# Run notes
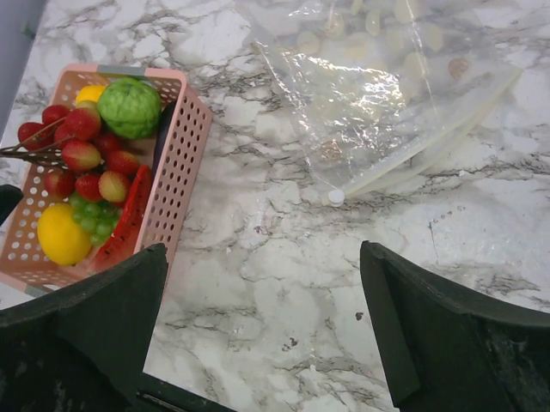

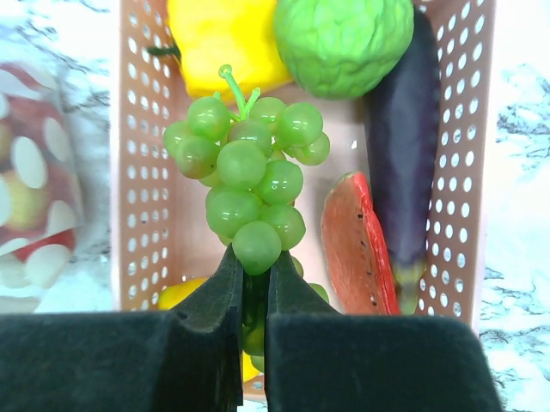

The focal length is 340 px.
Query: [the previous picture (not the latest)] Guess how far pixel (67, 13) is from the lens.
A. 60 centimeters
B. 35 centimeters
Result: A
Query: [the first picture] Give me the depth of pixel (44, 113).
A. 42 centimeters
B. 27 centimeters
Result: A
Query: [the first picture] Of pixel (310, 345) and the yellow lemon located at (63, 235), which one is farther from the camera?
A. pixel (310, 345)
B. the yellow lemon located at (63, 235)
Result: B
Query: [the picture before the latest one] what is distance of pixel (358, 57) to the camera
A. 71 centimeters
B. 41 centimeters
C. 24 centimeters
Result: B
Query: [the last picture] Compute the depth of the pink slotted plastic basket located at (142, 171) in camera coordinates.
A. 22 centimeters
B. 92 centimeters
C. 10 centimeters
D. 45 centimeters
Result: A
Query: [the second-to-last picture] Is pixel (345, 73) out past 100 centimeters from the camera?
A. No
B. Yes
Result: A
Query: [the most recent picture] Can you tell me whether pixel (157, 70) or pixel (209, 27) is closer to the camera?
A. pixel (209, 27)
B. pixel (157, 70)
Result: A
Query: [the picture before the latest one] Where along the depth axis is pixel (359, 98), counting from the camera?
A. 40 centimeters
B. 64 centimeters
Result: A
